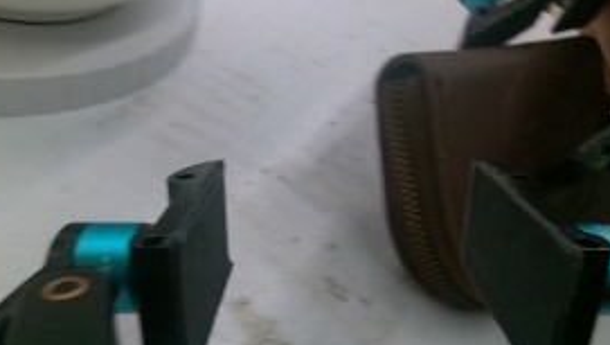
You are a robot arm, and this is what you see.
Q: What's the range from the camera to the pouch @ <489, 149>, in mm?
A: From the viewpoint of this photo, the pouch @ <489, 149> is 149 millimeters away.
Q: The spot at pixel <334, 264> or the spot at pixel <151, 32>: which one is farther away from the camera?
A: Between the spot at pixel <334, 264> and the spot at pixel <151, 32>, the greater distance from the camera belongs to the spot at pixel <151, 32>.
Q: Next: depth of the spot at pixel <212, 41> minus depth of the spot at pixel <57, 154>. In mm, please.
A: Along the depth axis, the spot at pixel <212, 41> lies beyond the spot at pixel <57, 154> by 75 millimeters.
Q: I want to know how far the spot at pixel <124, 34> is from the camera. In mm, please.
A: The spot at pixel <124, 34> lies at roughly 191 millimeters from the camera.
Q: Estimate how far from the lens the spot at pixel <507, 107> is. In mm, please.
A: The z-distance from the camera to the spot at pixel <507, 107> is 156 millimeters.
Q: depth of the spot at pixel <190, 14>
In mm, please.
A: The distance from the camera to the spot at pixel <190, 14> is 219 millimeters.
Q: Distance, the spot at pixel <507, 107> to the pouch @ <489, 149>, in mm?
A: The distance of the spot at pixel <507, 107> from the pouch @ <489, 149> is about 18 millimeters.
